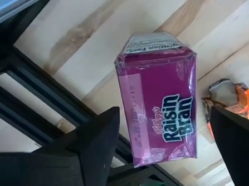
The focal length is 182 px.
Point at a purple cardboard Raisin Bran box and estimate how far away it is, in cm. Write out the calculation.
Pixel: (159, 100)
Opposite edges: (122, 103), (195, 91)
Apparent size = sqrt((195 - 122)**2 + (103 - 91)**2) = 74 px
Actual size ~ 3.9 cm
Depth = focal length * actual size / apparent size = 182 * 3.9 / 74 = 9.6 cm
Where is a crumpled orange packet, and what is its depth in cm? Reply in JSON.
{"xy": [235, 105], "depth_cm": 20.2}
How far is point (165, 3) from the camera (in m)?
0.19
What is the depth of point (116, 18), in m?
0.20
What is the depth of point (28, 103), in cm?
22.7
